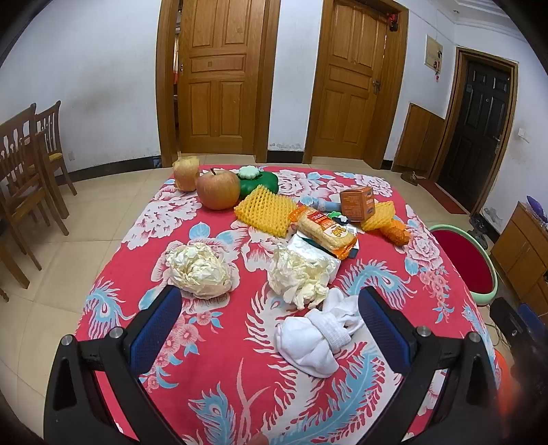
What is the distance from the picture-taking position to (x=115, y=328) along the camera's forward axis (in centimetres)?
6.2

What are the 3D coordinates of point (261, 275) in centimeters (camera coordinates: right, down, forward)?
(-1.2, 5.8, 24.5)

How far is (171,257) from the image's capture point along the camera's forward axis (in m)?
0.19

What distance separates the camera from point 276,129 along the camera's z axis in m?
1.74

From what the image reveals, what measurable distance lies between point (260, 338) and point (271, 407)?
2.78 inches

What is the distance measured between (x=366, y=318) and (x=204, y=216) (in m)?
0.29

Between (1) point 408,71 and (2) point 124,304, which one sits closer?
(2) point 124,304

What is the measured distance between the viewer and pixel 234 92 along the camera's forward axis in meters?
1.64

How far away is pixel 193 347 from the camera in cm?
16.5

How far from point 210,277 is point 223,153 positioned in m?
2.04

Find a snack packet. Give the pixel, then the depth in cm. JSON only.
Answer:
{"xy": [325, 231], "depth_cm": 25.1}

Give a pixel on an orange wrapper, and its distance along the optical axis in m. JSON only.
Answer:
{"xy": [397, 233], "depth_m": 0.292}

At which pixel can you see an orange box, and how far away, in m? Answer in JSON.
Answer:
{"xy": [358, 204], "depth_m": 0.314}

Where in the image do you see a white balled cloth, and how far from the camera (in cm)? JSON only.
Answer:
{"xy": [315, 337], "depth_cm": 15.5}

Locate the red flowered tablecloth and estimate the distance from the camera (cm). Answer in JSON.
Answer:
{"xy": [219, 359], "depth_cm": 16.0}

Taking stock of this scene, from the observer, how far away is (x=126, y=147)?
1525 millimetres

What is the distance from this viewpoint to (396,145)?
2.00 metres

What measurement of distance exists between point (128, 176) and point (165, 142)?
1.588 ft

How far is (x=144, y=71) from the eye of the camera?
112.9cm

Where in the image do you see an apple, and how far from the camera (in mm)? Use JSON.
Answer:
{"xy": [218, 190], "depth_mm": 307}

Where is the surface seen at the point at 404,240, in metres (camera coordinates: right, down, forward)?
(0.212, 0.022, 0.288)

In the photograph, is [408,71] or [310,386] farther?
[408,71]

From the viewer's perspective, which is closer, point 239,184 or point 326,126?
point 239,184
